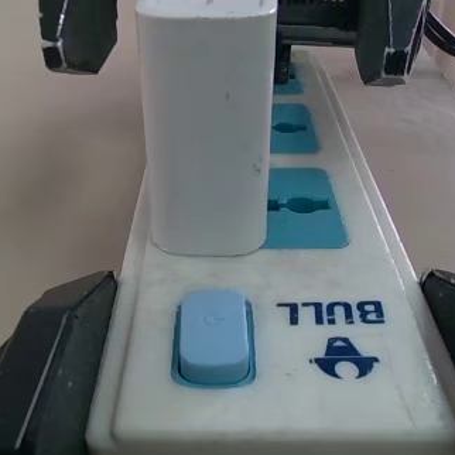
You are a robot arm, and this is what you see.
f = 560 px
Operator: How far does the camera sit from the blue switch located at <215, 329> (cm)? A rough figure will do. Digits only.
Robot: 9
